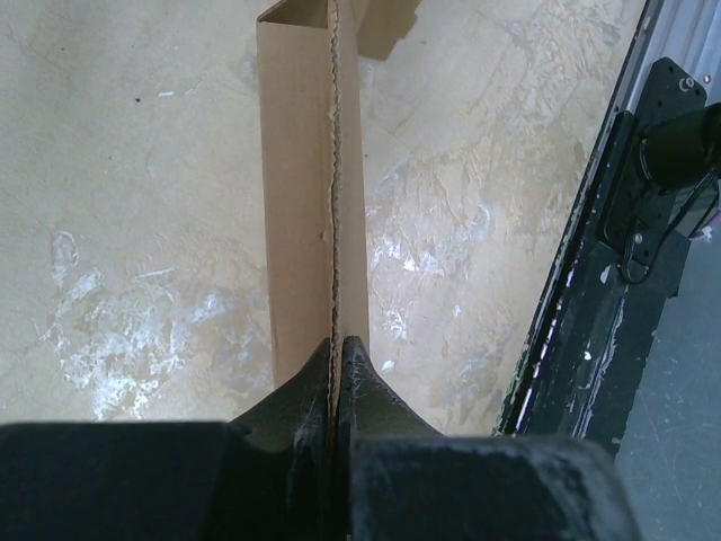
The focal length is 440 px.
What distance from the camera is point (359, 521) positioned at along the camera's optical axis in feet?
0.094

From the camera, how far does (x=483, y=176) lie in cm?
36.0

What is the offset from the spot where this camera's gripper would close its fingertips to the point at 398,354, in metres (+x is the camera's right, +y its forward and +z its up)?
(0.032, 0.180, -0.035)

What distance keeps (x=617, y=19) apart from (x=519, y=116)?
16.3 cm

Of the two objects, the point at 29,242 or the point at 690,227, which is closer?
the point at 29,242

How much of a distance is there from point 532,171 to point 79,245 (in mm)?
344

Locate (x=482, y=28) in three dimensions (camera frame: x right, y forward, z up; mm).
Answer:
(98, 364, 205)

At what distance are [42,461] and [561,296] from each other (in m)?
0.400

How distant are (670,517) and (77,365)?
20.31 inches

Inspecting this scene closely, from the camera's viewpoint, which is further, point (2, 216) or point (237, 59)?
point (237, 59)

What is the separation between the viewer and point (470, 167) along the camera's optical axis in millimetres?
355

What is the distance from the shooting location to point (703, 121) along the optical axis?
35.5cm

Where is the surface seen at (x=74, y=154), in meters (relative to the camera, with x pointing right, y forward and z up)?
(-0.174, 0.259, 0.071)

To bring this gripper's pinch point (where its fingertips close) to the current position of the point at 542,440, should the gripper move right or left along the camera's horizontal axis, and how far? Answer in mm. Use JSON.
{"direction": "right", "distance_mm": 22}

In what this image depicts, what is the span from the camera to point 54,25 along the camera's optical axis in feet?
0.846

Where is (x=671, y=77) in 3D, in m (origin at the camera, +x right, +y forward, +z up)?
(0.300, 0.425, 0.193)

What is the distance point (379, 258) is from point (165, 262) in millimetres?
145

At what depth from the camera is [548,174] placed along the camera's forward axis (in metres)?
0.383

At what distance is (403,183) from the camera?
0.334 metres

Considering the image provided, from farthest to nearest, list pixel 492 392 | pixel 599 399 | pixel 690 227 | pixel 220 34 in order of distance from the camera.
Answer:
1. pixel 690 227
2. pixel 599 399
3. pixel 492 392
4. pixel 220 34

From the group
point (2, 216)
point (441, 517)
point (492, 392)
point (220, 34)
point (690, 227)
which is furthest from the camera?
point (690, 227)

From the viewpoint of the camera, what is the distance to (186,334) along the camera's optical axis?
0.278 metres

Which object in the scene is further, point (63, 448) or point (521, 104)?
point (521, 104)

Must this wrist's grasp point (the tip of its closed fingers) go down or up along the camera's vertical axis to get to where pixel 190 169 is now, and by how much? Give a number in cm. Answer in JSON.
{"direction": "up", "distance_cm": 9.2}

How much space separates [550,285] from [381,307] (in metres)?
0.159

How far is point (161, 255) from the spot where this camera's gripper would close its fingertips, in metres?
0.178

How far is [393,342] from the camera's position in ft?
1.072
